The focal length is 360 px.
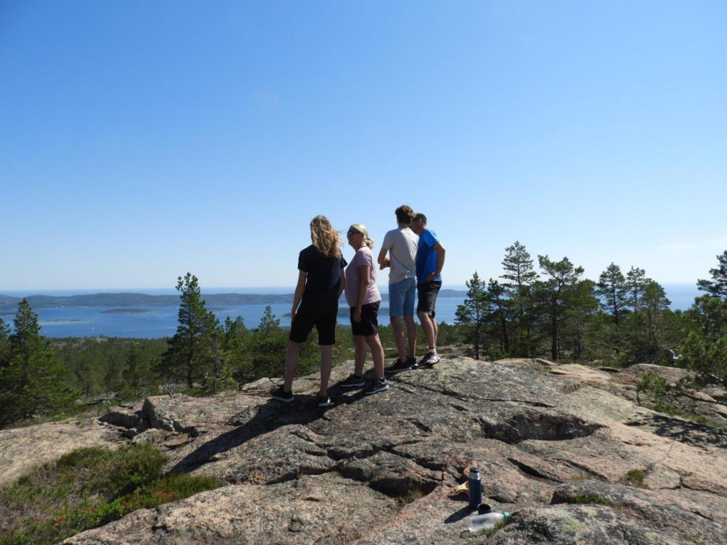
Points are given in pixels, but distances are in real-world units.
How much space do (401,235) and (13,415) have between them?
40679 millimetres

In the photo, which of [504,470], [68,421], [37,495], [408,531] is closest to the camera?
[408,531]

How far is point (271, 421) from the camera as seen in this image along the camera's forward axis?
5.83 meters

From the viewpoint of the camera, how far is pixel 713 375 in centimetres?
854

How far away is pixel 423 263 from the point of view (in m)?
6.88

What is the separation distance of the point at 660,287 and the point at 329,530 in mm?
39210

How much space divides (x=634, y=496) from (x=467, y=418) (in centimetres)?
252

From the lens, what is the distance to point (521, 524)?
104 inches

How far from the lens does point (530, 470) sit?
4.29 meters

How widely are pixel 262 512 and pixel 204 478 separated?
1.23m

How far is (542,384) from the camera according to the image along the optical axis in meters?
7.16

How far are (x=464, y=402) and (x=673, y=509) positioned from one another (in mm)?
3145

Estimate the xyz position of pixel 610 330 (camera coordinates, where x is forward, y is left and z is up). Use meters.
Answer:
(29.33, -20.36, -4.76)

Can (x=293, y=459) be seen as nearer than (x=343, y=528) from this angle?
No

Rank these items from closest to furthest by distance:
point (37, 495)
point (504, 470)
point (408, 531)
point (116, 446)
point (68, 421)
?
1. point (408, 531)
2. point (504, 470)
3. point (37, 495)
4. point (116, 446)
5. point (68, 421)

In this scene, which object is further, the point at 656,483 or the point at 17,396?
the point at 17,396

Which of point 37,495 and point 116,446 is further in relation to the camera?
point 116,446

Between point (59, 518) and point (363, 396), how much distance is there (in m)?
4.25

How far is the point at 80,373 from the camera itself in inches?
2788

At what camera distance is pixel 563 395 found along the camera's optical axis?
6.82 metres

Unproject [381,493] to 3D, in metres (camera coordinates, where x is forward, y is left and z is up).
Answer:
(4.07, -0.20, -2.52)

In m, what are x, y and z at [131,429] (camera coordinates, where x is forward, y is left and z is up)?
(7.37, 4.79, -3.25)

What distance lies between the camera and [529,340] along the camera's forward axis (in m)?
27.7
